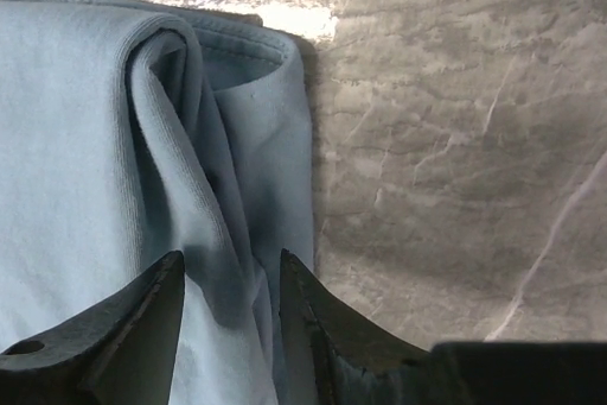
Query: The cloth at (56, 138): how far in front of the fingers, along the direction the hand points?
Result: 0.022 meters.
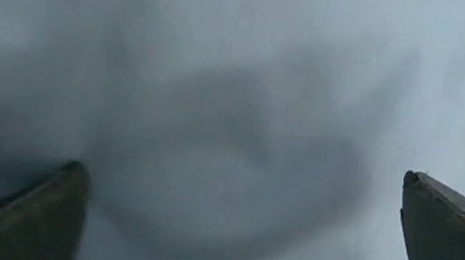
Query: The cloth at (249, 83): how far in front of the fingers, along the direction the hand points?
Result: 0.038 meters.
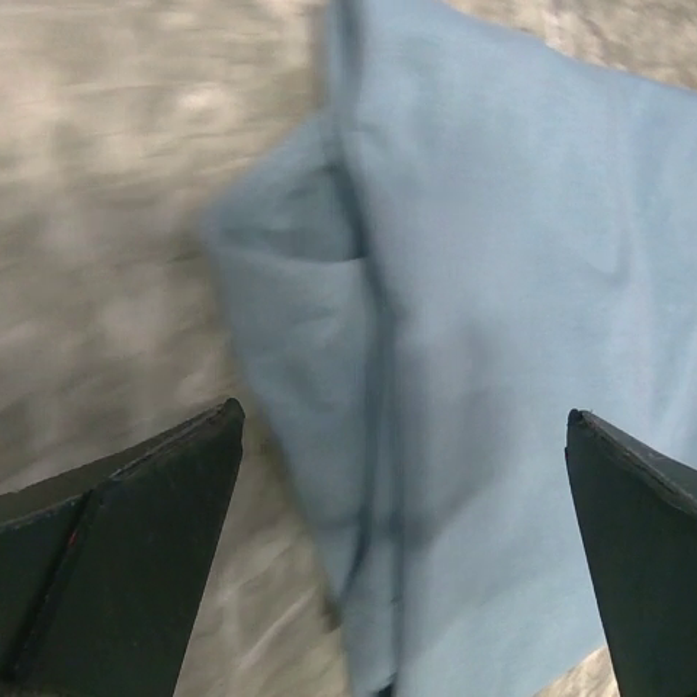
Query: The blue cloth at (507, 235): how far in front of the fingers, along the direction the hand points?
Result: 0.073 meters.
